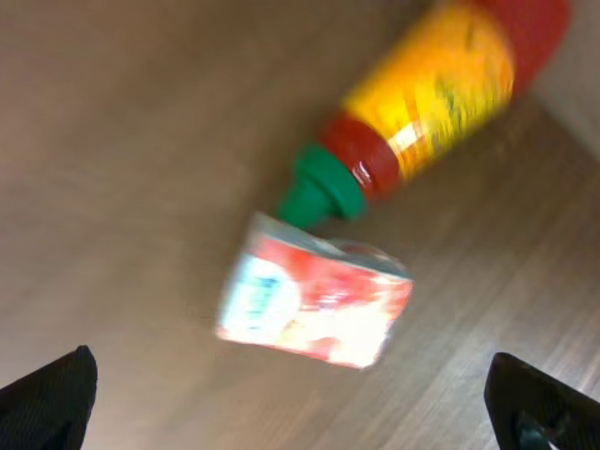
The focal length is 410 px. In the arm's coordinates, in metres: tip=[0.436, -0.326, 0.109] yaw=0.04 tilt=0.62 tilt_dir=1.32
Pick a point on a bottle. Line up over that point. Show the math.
Bottle: at (468, 58)
Where the gripper would land: (253, 335)
Error right in the image ≈ 0.090 m
Error up in the image ≈ 0.122 m
Image right, in the arm's axes = (cos(yaw), sin(yaw)) = (cos(0.04), sin(0.04)) = (0.999, 0.040)
Image up, in the arm's axes = (-sin(yaw), cos(yaw)) = (-0.040, 0.999)
Move = error right * image right + error up * image up = 0.090 * (0.999, 0.040) + 0.122 * (-0.040, 0.999) = (0.085, 0.125) m
Goal = tip + move = (0.436, -0.326) + (0.085, 0.125) = (0.521, -0.201) m
Distance to move = sqrt(0.085^2 + 0.125^2) = 0.151 m
Lined up already (within 0.02 m)? 0.151 >= 0.02, so no
